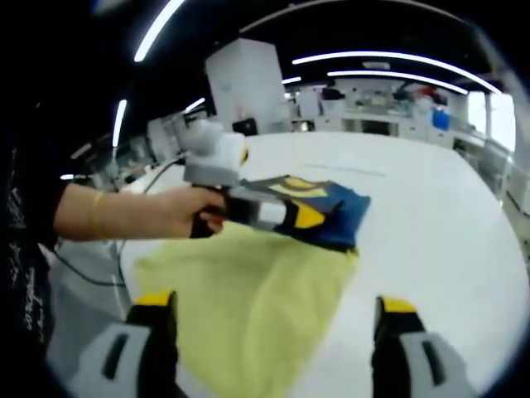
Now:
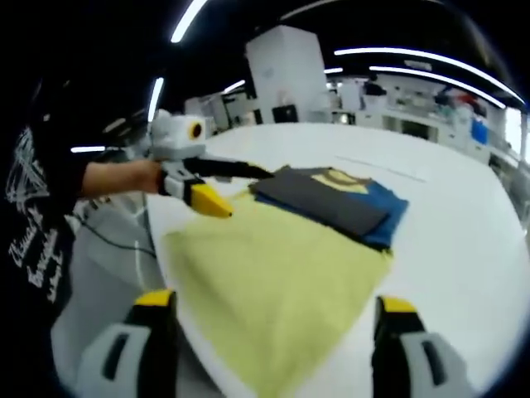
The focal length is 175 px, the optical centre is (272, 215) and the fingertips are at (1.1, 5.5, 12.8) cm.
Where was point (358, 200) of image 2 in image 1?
[317, 203]
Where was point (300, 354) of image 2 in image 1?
[275, 364]
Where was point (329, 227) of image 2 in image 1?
[288, 236]
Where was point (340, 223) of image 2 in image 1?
[299, 230]
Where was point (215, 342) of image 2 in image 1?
[191, 362]
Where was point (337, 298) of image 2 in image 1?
[305, 305]
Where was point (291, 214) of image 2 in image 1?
[250, 228]
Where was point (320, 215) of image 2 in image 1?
[279, 225]
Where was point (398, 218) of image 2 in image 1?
[361, 216]
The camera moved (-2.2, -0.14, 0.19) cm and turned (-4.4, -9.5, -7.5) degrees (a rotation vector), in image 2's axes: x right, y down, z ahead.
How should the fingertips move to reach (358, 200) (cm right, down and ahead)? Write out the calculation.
Same point in image 1: (317, 203)
Lens distortion: small
With the camera's turn undone = (317, 203) rotated by (4.4, 9.5, 7.5) degrees = (352, 197)
Shift in x = 352 - 358 = -6 px, too small to triangulate
Depth by eye ≈ 31.4 cm
Right of the camera ≈ 17.0 cm
Down from the camera ≈ -3.1 cm
From the fingertips = (right, down, depth) - fingertips = (17.0, -3.1, 31.4) - (1.1, 5.5, 12.8) = (15.9, -8.6, 18.6) cm
Between the fingers? no
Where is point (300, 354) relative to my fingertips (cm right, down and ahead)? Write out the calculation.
Same point in image 1: (275, 364)
Lens distortion: too large to triangulate
Depth by eye ≈ 13.5 cm
Right of the camera ≈ 2.8 cm
Down from the camera ≈ 14.1 cm
From the fingertips = (right, down, depth) - fingertips = (2.8, 14.1, 13.5) - (1.1, 5.5, 12.8) = (1.7, 8.6, 0.7) cm
Between the fingers? no
